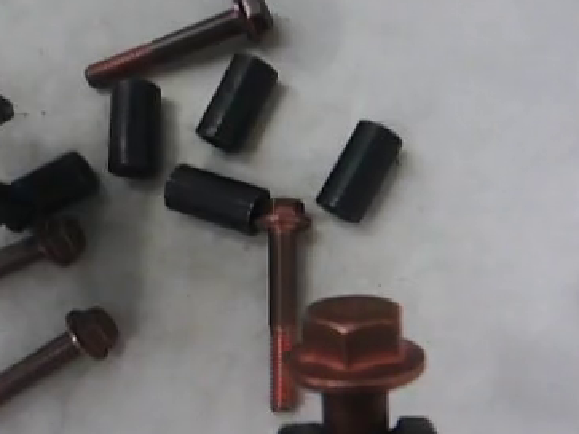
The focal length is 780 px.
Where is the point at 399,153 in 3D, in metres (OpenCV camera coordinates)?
(0.039, -0.023, 0.277)

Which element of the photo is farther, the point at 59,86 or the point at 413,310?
the point at 59,86

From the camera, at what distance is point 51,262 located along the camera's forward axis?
0.972 ft

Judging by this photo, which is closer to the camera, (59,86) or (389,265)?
(389,265)

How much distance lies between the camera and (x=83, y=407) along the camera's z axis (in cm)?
28.0

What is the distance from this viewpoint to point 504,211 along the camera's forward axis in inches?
10.41

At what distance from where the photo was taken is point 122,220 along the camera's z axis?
29.4cm

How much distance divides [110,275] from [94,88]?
73 millimetres

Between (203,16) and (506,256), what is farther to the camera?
(203,16)

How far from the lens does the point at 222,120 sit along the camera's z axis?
0.277m

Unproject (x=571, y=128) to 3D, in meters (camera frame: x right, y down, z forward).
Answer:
(0.098, -0.031, 0.266)

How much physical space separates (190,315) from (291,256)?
43mm

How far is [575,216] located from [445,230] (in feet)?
0.143

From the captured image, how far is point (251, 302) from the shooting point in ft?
0.907

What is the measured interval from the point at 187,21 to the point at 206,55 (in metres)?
0.016

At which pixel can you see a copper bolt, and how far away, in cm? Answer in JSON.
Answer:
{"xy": [358, 347], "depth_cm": 10.0}

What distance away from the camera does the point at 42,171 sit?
0.290 m

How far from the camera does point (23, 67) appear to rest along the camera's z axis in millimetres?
319
